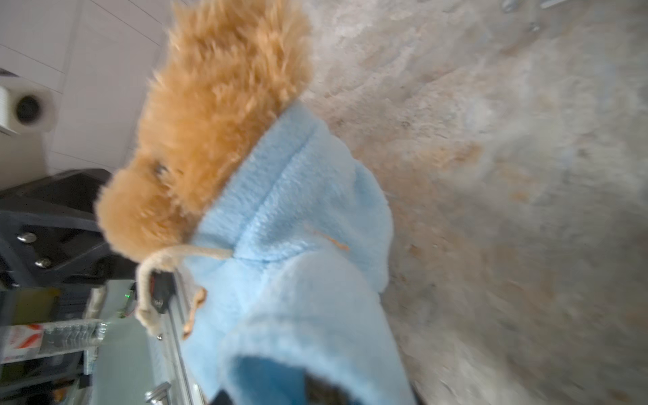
Between point column 120, row 220 and point column 199, row 228, what's the distance? I need it in centimetres. A rough figure will do. Format: JSON
=> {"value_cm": 3}
Between point column 362, row 74 and point column 550, row 278, what's the distance? I need it in centimetres. A rough figure will do. Format: JSON
=> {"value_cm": 18}
Between point column 187, row 62 and point column 170, row 259, what's the distance? I need it in centimetres. A rough figure will do. Format: JSON
=> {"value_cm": 7}
Please tell me the depth of point column 397, row 250 as seen from the camera. I need it in centimetres. A rough figure will do. Format: JSON
=> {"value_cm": 16}
Along the viewing direction, how far away is point column 550, row 278? I need it in centimetres. A rough figure will do. Format: JSON
=> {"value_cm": 11}
Range to point column 362, row 74? I need it in centimetres. A rough figure will do. Format: JSON
=> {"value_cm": 20}
Find out if point column 199, row 228 is farther than 20 centimetres from the camera
Format: JSON
=> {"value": false}
